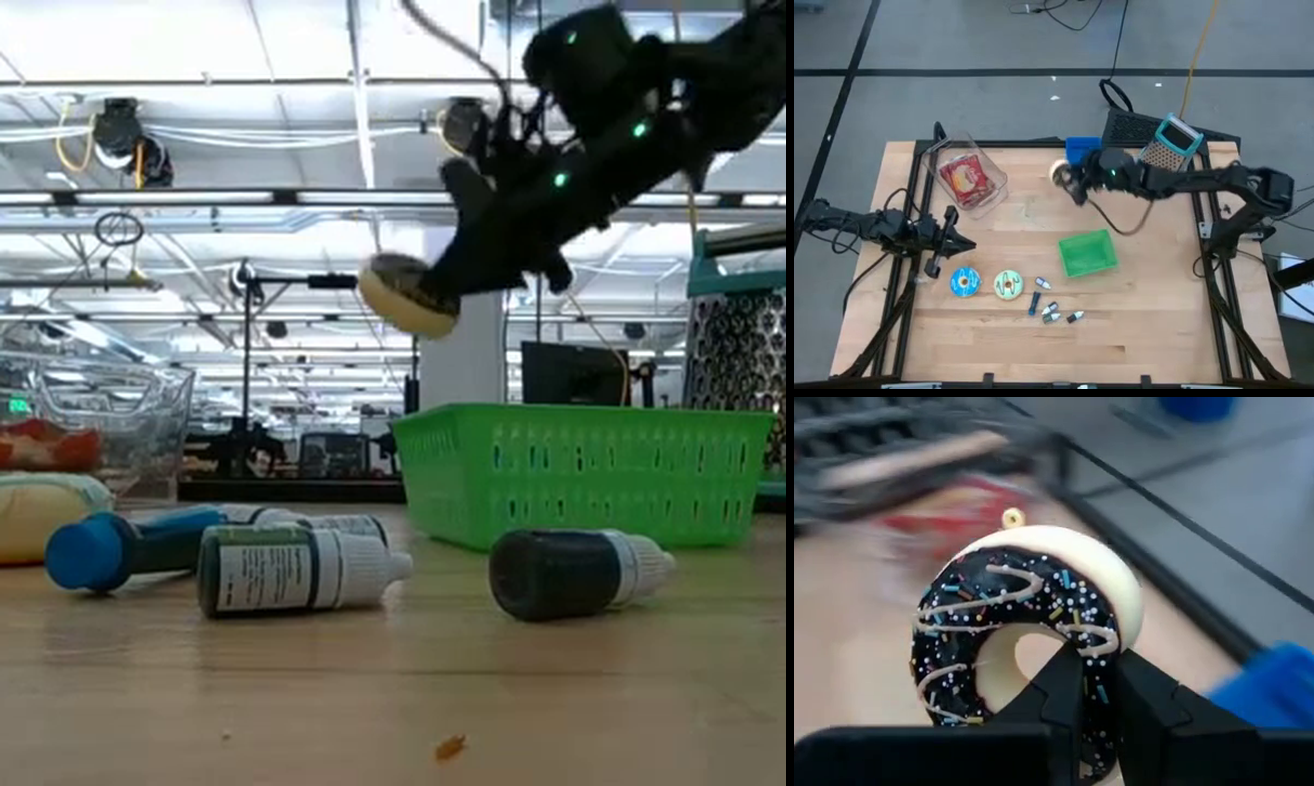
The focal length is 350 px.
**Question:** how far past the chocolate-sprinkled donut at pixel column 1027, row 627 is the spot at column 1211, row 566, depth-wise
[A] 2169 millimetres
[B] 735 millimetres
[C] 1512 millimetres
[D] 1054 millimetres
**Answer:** C

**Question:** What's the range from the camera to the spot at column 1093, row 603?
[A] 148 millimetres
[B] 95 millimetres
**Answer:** B

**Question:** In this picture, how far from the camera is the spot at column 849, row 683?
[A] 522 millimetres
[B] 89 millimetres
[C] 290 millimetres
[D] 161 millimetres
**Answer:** C

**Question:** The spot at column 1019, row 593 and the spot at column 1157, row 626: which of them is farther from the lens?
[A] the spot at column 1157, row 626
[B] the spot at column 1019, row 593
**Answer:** A

